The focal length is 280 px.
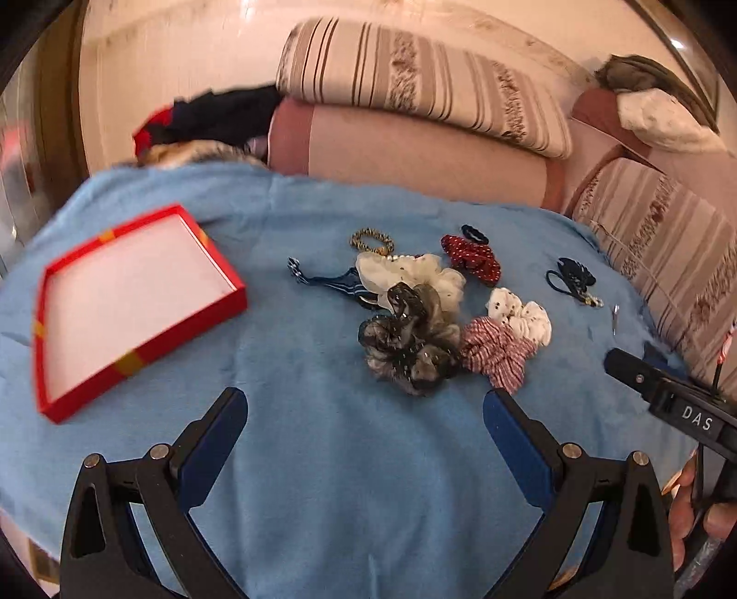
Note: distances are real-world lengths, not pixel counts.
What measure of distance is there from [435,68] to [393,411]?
2.265 ft

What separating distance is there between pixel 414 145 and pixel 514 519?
2.208 ft

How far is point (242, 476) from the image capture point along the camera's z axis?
0.539 ft

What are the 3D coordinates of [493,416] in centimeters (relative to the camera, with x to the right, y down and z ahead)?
(4.9, 4.2, 9.6)

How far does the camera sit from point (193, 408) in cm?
19.1

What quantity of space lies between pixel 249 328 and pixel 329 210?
26.1 centimetres

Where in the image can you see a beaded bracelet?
(371, 240)

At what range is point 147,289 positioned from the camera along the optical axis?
10.17 inches

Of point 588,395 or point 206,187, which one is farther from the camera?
point 206,187

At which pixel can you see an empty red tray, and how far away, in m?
(124,300), 0.239 m

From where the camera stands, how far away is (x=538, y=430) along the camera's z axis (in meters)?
0.072

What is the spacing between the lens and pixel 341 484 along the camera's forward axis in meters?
0.177

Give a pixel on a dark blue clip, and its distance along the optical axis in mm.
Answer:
(349,288), 320 mm

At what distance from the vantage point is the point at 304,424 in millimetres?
207

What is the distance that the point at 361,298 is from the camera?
0.317m

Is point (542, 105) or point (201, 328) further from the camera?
point (542, 105)

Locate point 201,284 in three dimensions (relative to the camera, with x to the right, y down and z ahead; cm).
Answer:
(-18.6, -2.7, 28.1)

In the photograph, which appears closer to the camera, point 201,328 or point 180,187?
point 201,328

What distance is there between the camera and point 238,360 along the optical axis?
235 mm

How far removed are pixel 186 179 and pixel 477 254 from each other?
0.568 metres
